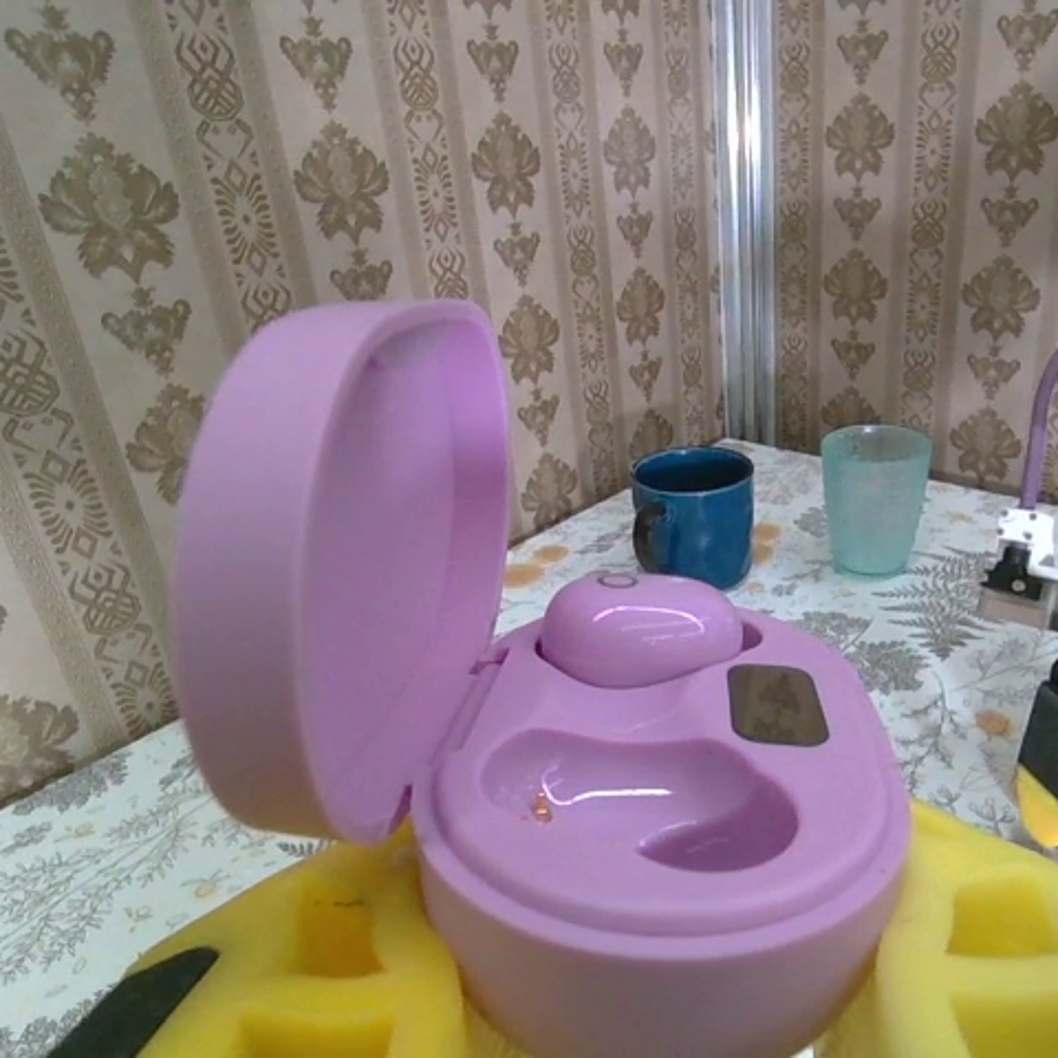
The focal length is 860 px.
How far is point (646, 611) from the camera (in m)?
0.087
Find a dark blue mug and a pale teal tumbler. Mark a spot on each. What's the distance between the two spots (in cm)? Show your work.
Dark blue mug: pixel (691, 512), depth ~ 59.2 cm
Pale teal tumbler: pixel (880, 499), depth ~ 60.0 cm
Difference across the image ~ 13.3 cm
Depth difference = 60.0 - 59.2 = 0.8 cm
Total distance = sqrt(difference across the image**2 + depth difference**2) = sqrt(13.3**2 + 0.8**2) = 13.3 cm
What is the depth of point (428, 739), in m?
0.074
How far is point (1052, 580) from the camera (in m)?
0.385
